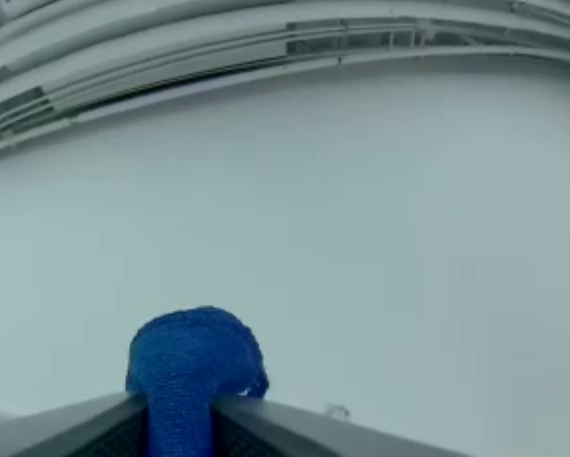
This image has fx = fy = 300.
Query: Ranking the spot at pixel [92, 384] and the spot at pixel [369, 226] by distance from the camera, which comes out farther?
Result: the spot at pixel [369, 226]
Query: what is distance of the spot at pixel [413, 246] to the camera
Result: 36.8 in
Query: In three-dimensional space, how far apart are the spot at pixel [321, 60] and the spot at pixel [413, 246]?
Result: 37.5 in
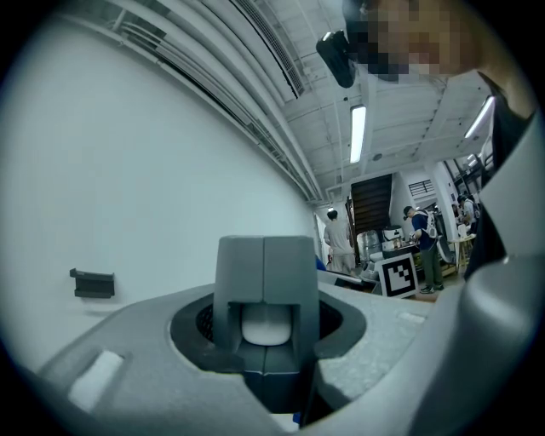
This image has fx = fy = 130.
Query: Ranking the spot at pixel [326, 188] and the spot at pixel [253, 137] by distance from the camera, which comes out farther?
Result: the spot at pixel [326, 188]
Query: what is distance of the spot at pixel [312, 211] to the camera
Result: 161.1 in
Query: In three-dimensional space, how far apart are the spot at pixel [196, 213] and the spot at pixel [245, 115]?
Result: 46.9 in
